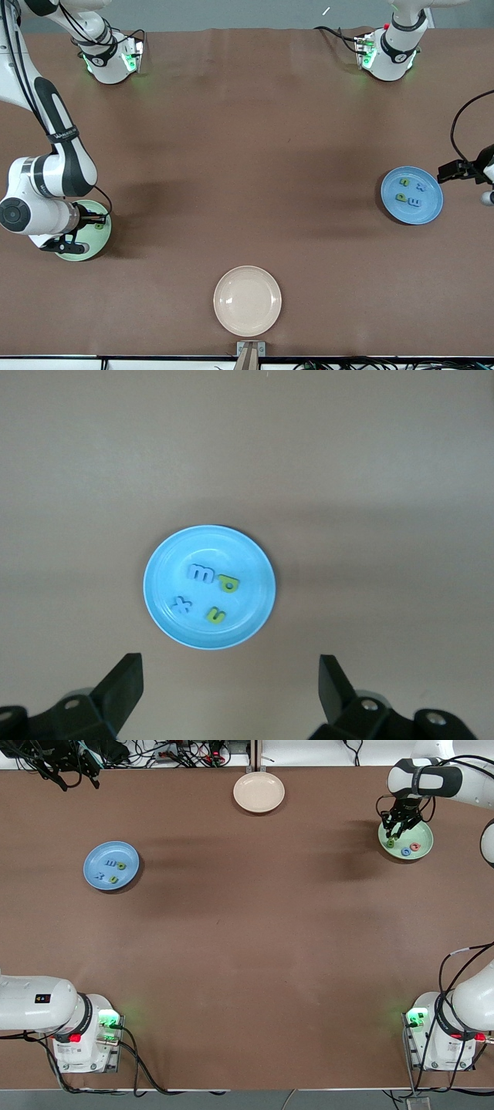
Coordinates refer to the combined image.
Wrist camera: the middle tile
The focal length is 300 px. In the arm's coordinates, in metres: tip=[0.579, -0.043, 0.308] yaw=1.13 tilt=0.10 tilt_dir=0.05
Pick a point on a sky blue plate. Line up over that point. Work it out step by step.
Sky blue plate: pixel (250, 566)
Where the gripper would land: (233, 563)
Error right in the image ≈ 0.027 m
Error up in the image ≈ -0.007 m
Image right, in the arm's axes = (cos(yaw), sin(yaw)) = (cos(1.13), sin(1.13)) = (0.427, 0.904)
Image up, in the arm's axes = (-sin(yaw), cos(yaw)) = (-0.904, 0.427)
Move = error right · image right + error up · image up = 0.027 · (0.427, 0.904) + (-0.007) · (-0.904, 0.427) = (0.018, 0.021) m
New position = tip + move = (0.579, -0.043) + (0.018, 0.021) = (0.597, -0.022) m
Distance to move = √(0.018² + 0.021²) = 0.028 m
Lined up before the move (within 0.02 m)? 0.028 ≥ 0.02, so no
